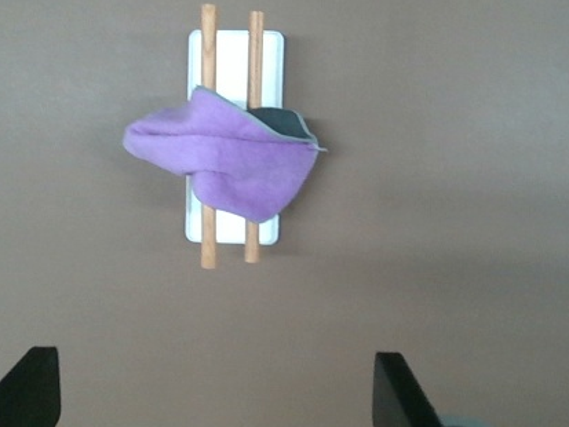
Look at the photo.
Q: which is nearer, point 292,172 or point 329,349
A: Point 292,172.
Q: what is distance of point 555,256 to the camera
A: About 63.0 centimetres.
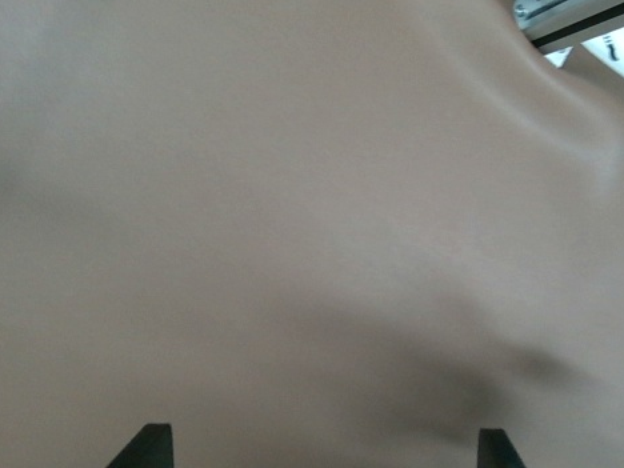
Q: what is distance of point 572,299 to the camera
A: About 55.3 centimetres.
